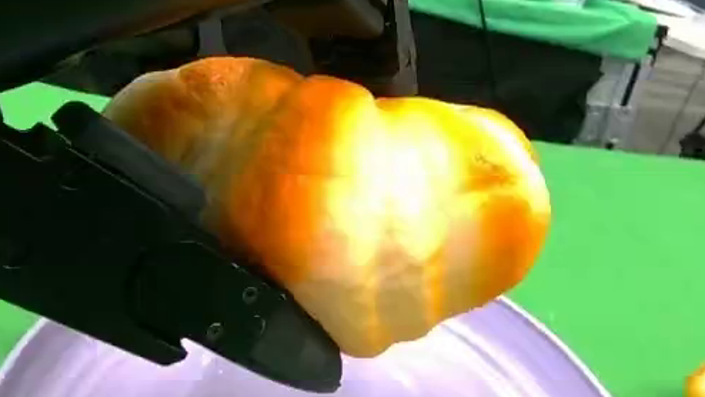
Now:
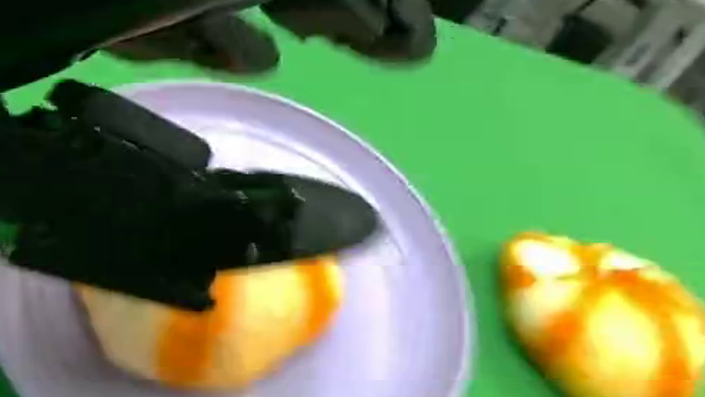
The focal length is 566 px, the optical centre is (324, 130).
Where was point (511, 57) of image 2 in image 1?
[626, 167]
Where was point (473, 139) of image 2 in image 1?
[602, 258]
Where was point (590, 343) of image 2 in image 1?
out of view
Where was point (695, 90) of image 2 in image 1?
out of view
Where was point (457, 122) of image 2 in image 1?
[577, 241]
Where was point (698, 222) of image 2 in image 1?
out of view
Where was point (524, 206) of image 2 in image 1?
[697, 332]
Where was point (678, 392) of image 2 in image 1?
out of view
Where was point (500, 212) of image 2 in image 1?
[665, 342]
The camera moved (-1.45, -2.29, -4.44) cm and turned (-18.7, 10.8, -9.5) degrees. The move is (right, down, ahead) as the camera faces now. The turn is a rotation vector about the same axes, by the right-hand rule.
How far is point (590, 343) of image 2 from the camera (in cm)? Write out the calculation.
In image 1: out of view, so can't triangulate
Depth by eye ≈ 24.3 cm
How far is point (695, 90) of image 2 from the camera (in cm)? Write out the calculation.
In image 1: out of view, so can't triangulate
Depth by eye ≈ 241.8 cm
